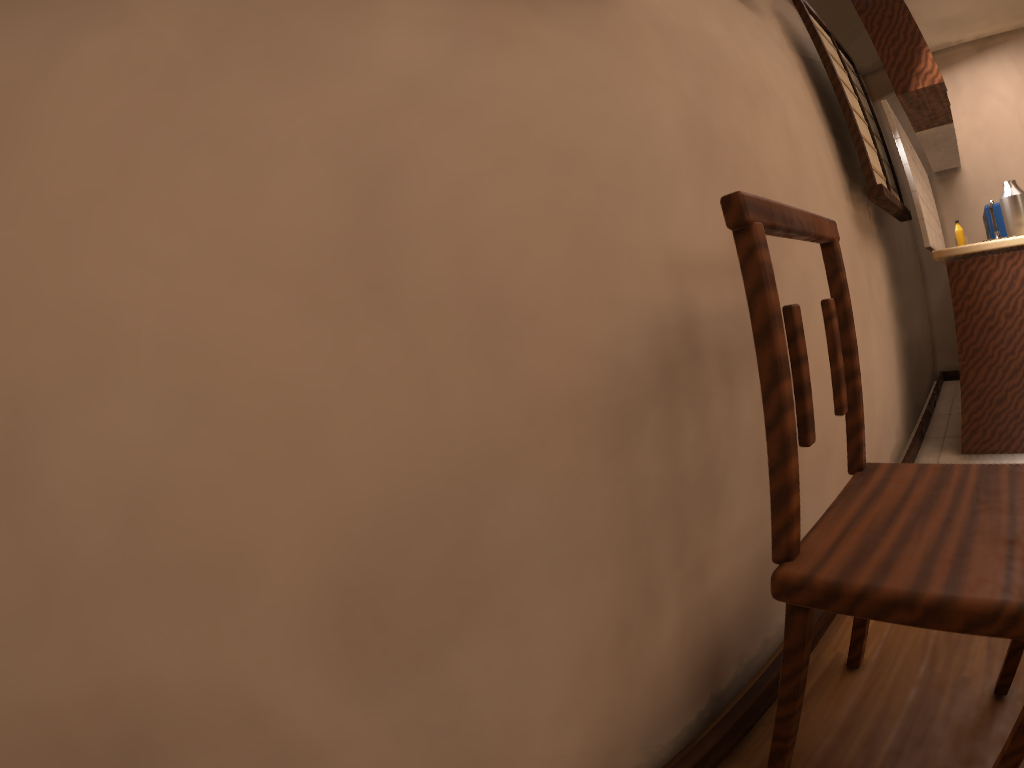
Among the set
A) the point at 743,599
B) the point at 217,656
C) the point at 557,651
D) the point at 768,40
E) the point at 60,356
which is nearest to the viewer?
the point at 60,356

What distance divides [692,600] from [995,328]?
195.9 centimetres

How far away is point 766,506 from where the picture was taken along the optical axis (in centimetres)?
84.8

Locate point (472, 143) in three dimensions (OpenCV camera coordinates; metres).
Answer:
(-0.047, -0.286, 0.512)

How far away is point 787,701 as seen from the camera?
1.672ft

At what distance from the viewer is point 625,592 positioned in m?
0.610

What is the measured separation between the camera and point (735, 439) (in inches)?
30.70

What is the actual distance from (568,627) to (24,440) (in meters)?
0.636

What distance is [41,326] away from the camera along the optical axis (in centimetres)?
26.2

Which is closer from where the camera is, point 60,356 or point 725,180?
point 60,356

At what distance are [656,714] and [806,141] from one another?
1658 mm

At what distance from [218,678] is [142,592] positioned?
0.110 m

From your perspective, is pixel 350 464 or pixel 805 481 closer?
pixel 350 464

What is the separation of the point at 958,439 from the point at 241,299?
9.351 ft

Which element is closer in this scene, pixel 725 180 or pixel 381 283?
pixel 381 283

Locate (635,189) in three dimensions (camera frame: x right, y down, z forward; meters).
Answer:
(0.190, -0.299, 0.667)

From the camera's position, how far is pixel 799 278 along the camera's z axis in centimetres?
100.9

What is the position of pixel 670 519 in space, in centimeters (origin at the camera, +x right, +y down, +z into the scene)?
(24.0, 20.5, 66.8)

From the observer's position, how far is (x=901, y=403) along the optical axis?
176.4 cm

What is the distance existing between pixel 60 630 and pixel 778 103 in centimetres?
185.8

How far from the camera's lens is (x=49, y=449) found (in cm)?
26.3

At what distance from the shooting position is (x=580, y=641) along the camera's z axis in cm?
56.2

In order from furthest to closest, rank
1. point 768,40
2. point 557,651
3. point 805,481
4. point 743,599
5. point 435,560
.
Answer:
point 768,40
point 805,481
point 743,599
point 557,651
point 435,560
